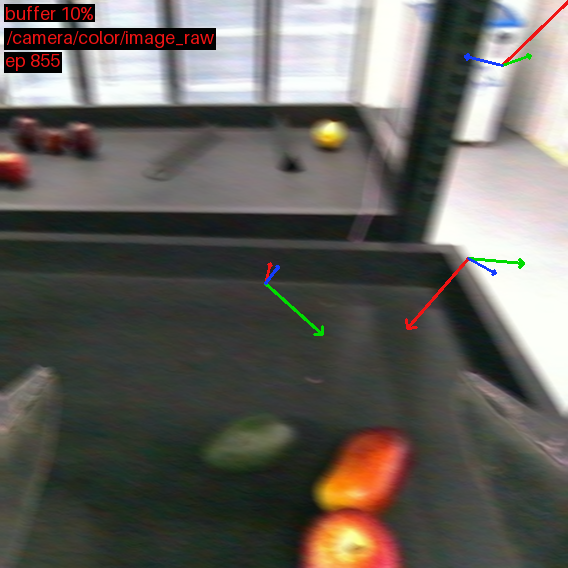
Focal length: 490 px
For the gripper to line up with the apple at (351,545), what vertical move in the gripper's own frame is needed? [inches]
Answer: 12.5 inches down
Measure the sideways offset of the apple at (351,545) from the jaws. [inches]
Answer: 4.0 inches right
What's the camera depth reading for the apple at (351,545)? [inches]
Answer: 15.6 inches
